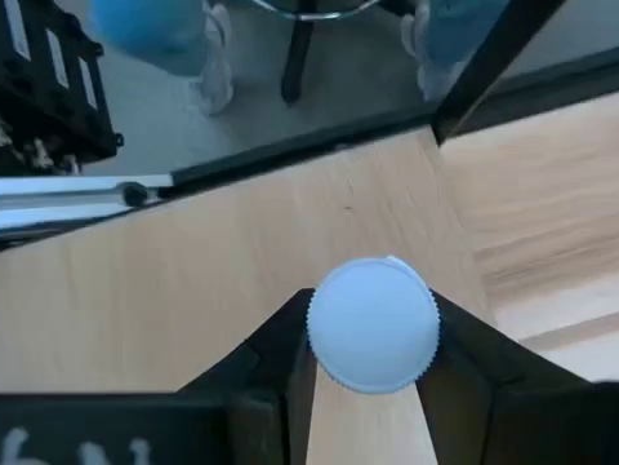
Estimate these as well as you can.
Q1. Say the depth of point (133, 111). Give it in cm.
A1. about 67.8 centimetres

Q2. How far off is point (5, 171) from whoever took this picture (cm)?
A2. about 27.8 centimetres

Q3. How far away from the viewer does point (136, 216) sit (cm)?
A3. about 15.2 centimetres

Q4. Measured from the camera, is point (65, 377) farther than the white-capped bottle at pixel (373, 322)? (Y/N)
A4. Y

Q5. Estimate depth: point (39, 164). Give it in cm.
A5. about 31.1 centimetres

